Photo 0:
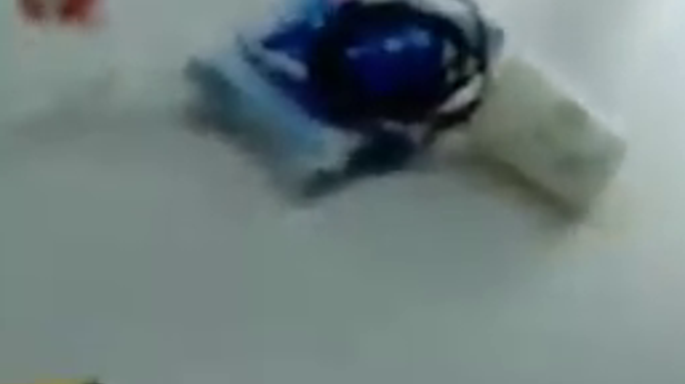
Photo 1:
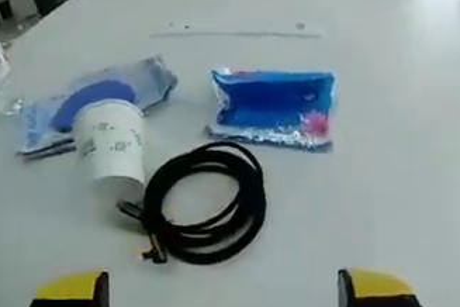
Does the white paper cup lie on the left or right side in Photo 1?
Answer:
left
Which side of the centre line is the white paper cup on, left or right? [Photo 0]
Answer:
right
